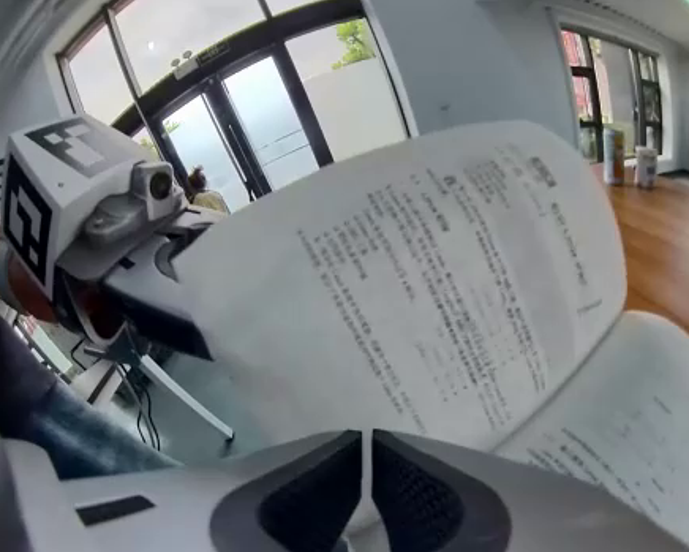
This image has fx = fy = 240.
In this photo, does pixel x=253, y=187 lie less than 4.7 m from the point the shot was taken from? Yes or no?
Yes
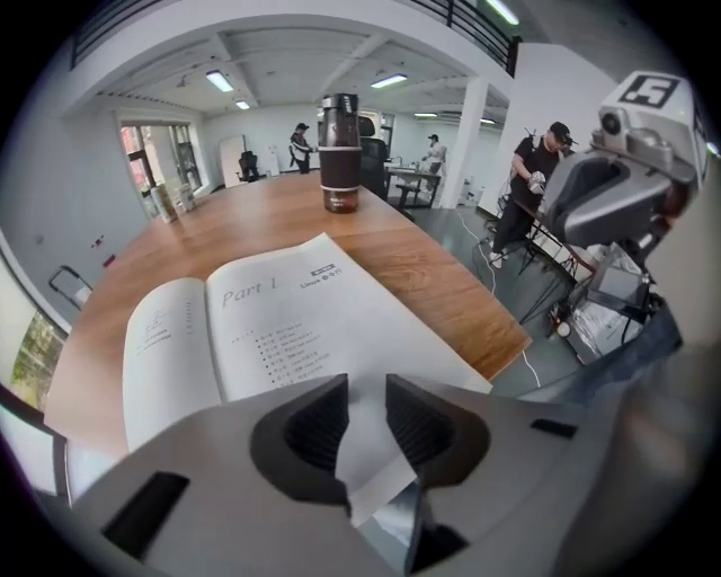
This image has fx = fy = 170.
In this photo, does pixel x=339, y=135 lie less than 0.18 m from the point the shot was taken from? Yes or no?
No
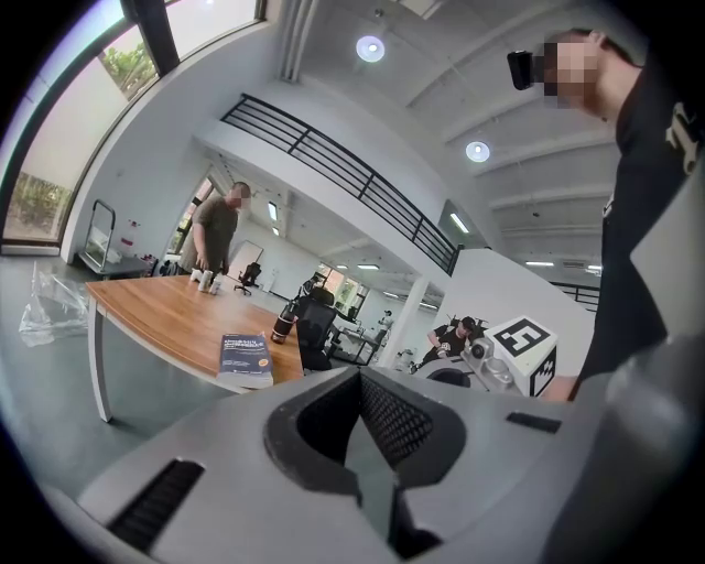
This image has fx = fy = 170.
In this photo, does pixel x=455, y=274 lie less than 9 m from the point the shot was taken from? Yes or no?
Yes
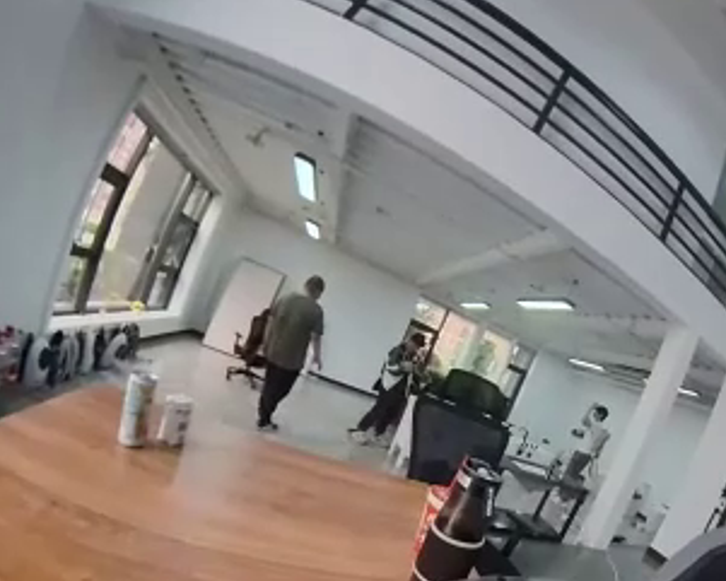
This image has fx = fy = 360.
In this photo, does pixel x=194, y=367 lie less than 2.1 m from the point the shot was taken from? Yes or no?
No
